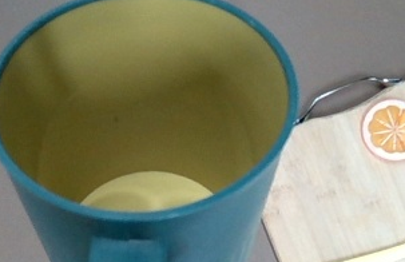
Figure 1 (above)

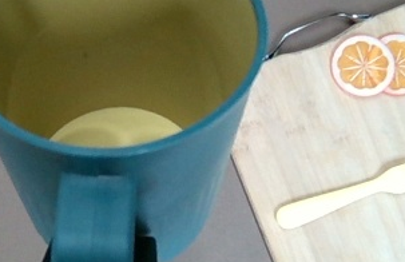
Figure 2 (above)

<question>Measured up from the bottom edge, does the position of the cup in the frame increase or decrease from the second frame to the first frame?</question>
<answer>Decrease.</answer>
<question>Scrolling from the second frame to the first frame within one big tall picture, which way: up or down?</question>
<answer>Up.</answer>
